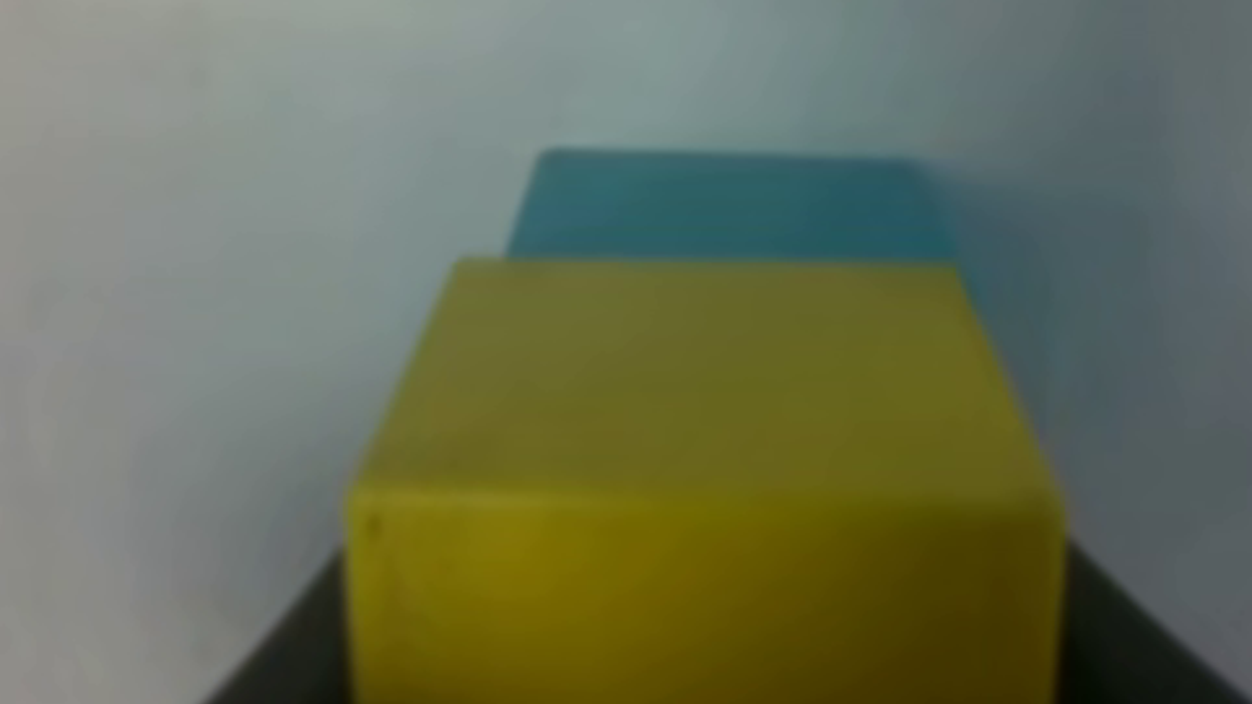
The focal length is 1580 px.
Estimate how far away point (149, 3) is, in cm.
16.3
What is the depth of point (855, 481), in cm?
9.6
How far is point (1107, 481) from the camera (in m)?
0.18
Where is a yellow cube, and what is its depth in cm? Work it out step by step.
Location: (702, 536)
Opposite edges: (349, 552), (1063, 552)
Size in pixels = 1063 - 349 = 714 px
True size ~ 4.3 cm
Depth = focal length * true size / size in pixels = 1580 * 4.3 / 714 = 9.5 cm
